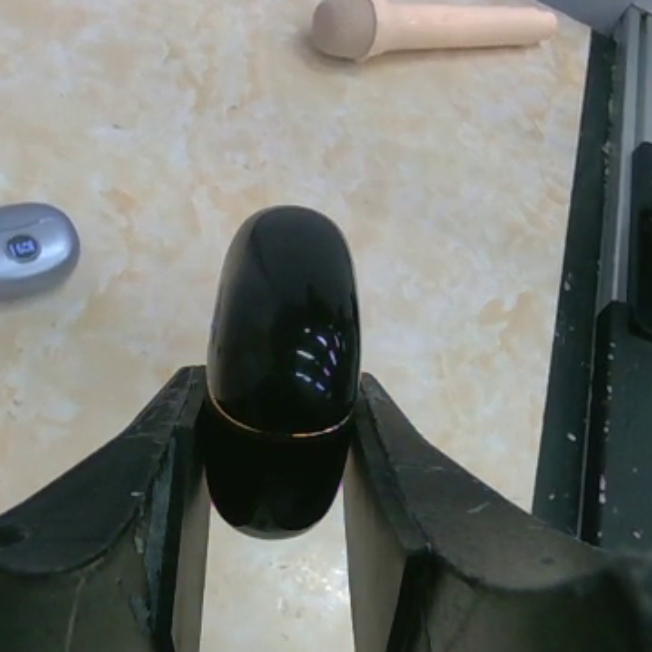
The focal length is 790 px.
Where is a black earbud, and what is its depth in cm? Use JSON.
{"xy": [275, 424], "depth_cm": 11.0}
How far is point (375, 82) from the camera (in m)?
0.585
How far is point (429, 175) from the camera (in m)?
0.546
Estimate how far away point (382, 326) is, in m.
0.461
